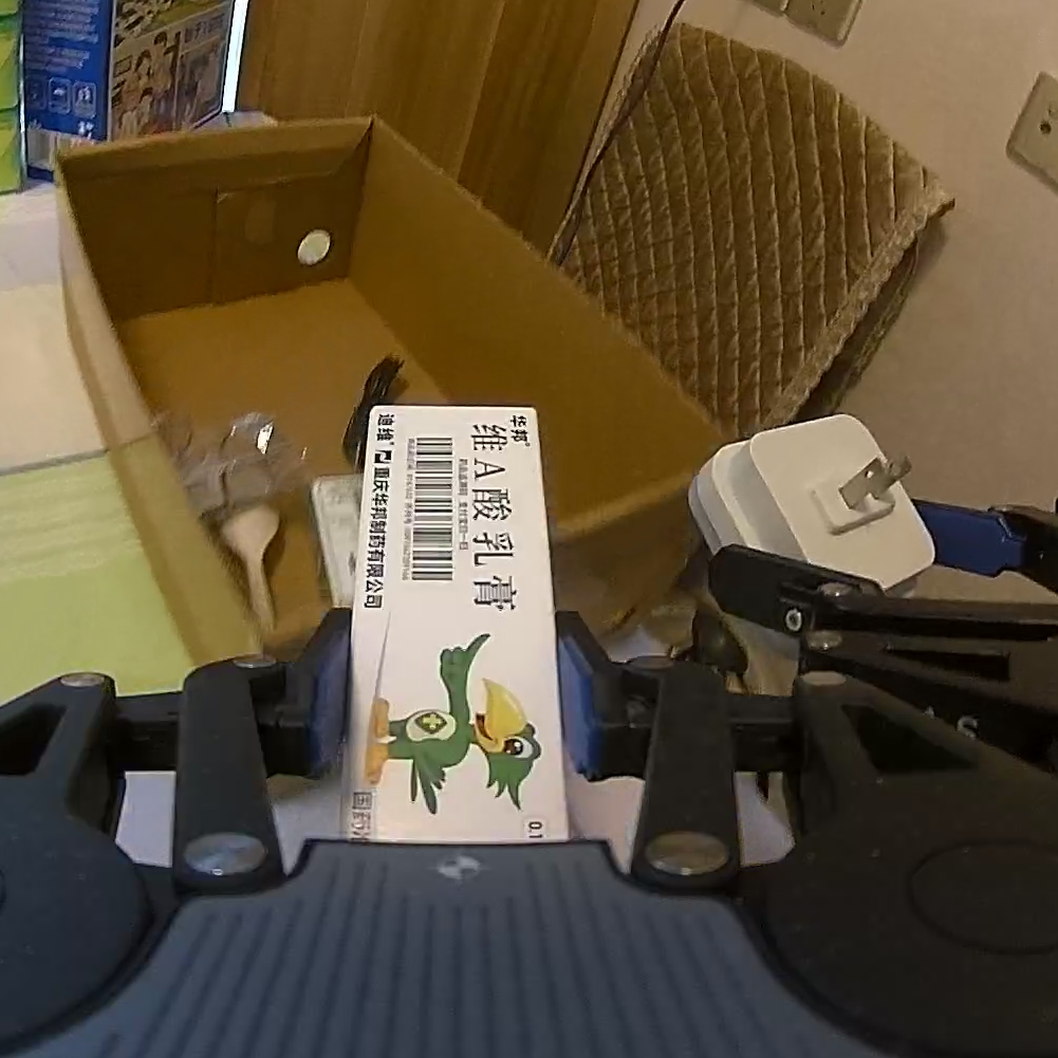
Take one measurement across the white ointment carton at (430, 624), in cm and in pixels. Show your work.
Actual size ≈ 3.7 cm
Opposite edges: (352, 624), (555, 624)
Size in pixels = 555 - 352 = 203 px
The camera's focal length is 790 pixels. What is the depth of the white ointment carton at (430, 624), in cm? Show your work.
Distance = focal length * actual size / size in pixels = 790 * 3.7 / 203 = 14.4 cm
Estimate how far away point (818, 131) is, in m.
0.676
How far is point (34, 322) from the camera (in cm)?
46.6
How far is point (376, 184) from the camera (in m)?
0.504
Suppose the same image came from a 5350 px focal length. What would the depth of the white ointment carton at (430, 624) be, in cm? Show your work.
Distance = focal length * actual size / size in pixels = 5350 * 3.7 / 203 = 97.5 cm
